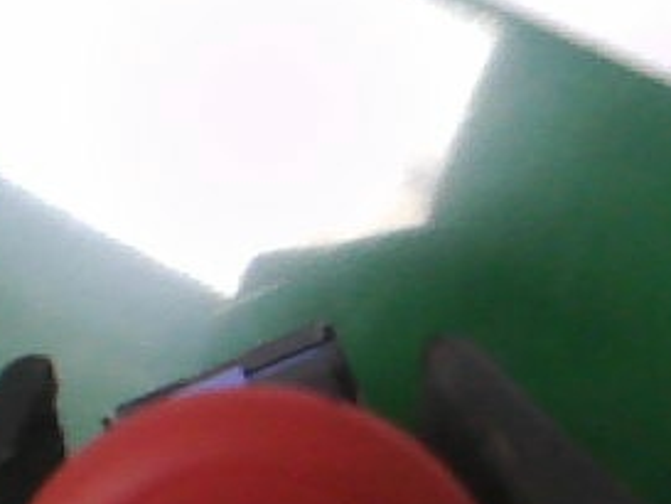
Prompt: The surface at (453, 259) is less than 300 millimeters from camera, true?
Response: yes

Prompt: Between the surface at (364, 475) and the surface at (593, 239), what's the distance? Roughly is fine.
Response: roughly 122 millimeters

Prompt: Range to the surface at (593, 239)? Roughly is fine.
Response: roughly 201 millimeters

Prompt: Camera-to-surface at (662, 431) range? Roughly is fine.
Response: roughly 201 millimeters

